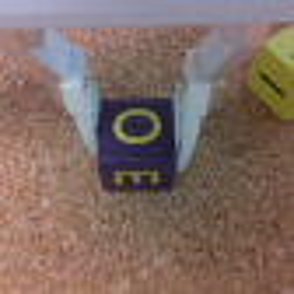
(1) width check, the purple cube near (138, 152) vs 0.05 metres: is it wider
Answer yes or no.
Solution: no
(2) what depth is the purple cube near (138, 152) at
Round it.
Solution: 0.16 metres
